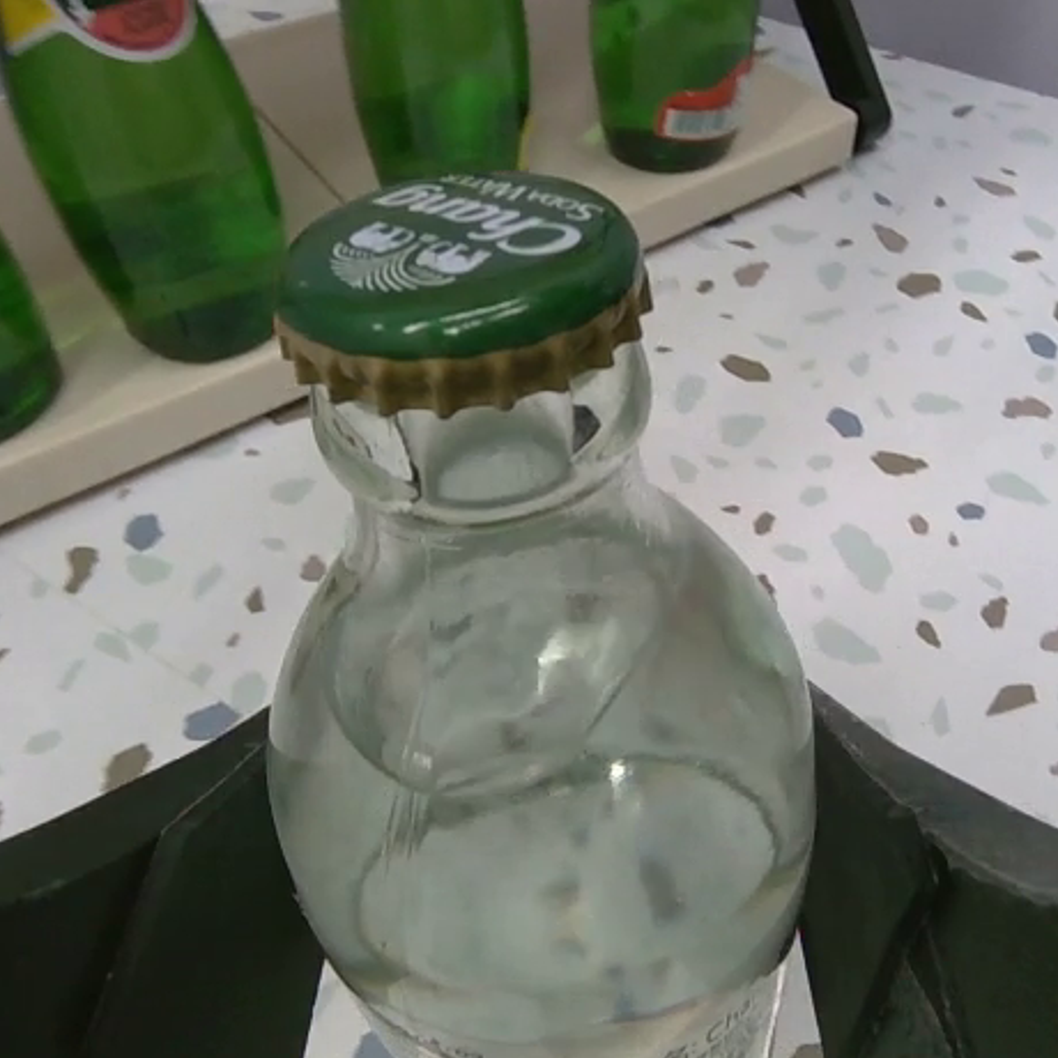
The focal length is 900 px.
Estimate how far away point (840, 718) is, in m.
0.119
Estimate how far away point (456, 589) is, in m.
0.084
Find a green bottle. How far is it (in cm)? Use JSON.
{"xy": [129, 102], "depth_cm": 24.6}
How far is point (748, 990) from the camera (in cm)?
10.7
